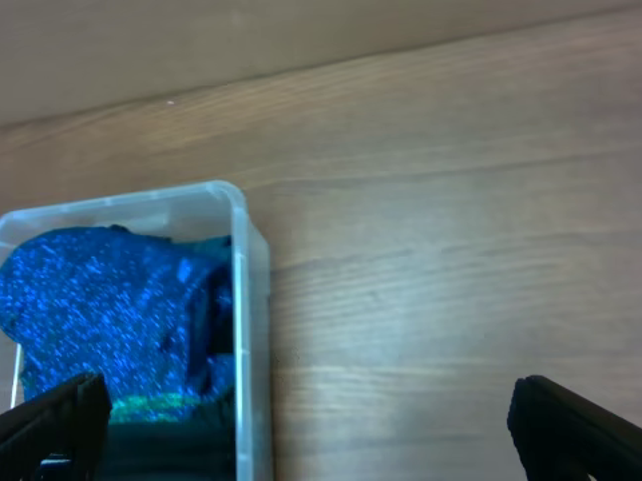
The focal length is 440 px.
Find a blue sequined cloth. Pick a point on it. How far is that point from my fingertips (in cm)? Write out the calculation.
Where the fingertips would meet: at (308, 398), depth ≈ 9.5 cm
Blue sequined cloth: at (115, 295), depth ≈ 37.2 cm
Forward = object depth − fingertip depth = 37.2 − 9.5 = 27.7 cm
Right of the fingertips ≈ -16.6 cm
Down from the fingertips ≈ 1.4 cm
Total distance = √(forward² + right² + down²) = √(27.7² + (-16.6)² + 1.4²) = 32.3 cm
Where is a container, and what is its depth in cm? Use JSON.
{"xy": [198, 211], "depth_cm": 43.0}
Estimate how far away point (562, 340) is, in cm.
42.4
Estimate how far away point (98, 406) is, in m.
0.091
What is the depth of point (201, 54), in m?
0.538
